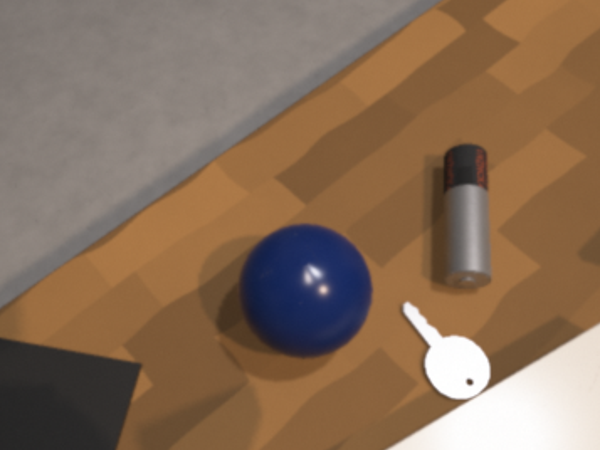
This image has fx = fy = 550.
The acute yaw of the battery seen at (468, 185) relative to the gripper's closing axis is 83 degrees.
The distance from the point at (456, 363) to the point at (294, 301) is 9 cm.
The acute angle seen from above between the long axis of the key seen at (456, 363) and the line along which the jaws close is 36 degrees.
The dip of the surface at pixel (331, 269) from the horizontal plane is 22 degrees.
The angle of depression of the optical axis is 61 degrees.
